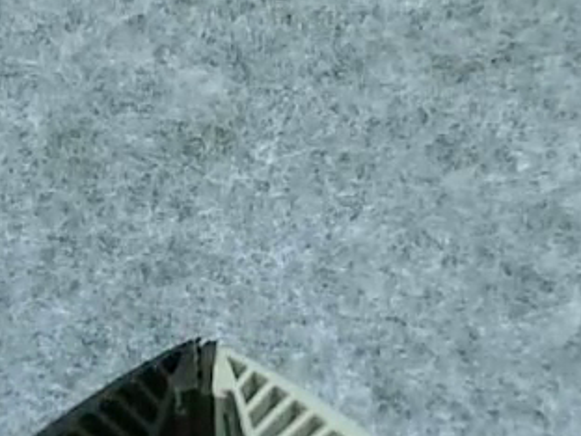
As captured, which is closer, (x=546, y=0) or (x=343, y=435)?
(x=343, y=435)

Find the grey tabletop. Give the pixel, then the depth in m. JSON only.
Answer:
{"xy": [397, 73], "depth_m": 0.135}

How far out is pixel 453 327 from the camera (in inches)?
5.18

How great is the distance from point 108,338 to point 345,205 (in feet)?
0.140

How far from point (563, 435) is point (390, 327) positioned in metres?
0.031

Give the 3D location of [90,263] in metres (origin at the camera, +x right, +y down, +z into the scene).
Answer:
(-0.032, 0.007, 0.131)

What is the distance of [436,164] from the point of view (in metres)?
0.134

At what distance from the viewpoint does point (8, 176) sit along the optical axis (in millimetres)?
132

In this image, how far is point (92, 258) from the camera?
13.1cm

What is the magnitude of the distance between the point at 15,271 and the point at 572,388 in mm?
88

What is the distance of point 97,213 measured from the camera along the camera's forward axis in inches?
5.18

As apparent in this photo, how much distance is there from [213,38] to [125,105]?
0.058 ft

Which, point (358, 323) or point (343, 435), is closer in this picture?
point (343, 435)

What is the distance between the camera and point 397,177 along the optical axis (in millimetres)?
133

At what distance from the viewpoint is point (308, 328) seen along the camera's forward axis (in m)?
0.131

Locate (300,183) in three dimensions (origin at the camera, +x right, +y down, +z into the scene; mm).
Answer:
(2, -5, 133)

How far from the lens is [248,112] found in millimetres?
133
